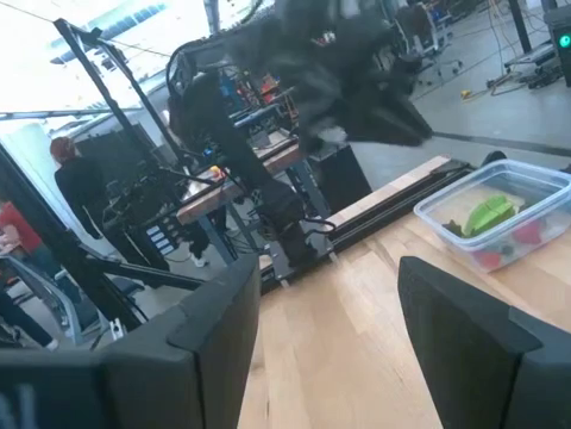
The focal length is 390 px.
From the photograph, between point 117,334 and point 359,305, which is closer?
point 359,305

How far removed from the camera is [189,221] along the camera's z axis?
90.27 inches

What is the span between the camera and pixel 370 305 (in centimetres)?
59.0

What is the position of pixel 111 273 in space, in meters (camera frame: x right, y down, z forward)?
(-0.354, 0.120, 0.797)

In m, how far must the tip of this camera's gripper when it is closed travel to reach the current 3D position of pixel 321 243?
0.670

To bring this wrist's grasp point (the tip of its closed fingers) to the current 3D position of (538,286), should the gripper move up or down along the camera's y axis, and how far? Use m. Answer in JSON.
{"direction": "down", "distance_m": 0.068}

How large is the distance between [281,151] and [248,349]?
2064 millimetres

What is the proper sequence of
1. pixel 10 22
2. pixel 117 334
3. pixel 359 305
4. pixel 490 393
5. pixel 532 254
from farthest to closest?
1. pixel 10 22
2. pixel 117 334
3. pixel 359 305
4. pixel 532 254
5. pixel 490 393

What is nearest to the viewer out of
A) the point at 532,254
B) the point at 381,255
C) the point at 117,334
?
the point at 532,254

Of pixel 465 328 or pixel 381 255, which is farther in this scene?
pixel 381 255

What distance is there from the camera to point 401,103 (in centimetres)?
42.4

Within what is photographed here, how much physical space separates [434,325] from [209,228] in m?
2.278

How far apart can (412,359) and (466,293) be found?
0.430m

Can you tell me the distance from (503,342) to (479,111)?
3522 millimetres

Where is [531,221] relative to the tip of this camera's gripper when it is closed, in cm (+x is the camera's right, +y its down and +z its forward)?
(29.4, -0.9, 36.2)

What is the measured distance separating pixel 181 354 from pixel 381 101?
0.410 m

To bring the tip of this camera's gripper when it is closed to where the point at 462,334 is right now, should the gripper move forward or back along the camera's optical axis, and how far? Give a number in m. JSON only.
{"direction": "back", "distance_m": 0.035}

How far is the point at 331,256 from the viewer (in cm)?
76.6

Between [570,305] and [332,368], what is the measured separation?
0.952ft

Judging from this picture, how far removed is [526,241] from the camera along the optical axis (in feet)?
1.587

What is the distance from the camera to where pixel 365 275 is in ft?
2.194

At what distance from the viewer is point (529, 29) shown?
10.352 feet

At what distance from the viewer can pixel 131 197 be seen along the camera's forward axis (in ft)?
8.015

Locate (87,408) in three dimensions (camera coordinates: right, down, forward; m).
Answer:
(-0.019, 0.018, 0.037)

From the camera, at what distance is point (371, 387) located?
0.456 meters

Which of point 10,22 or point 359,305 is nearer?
point 359,305

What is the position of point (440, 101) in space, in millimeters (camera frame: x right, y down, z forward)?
(1563, -1130, 3815)
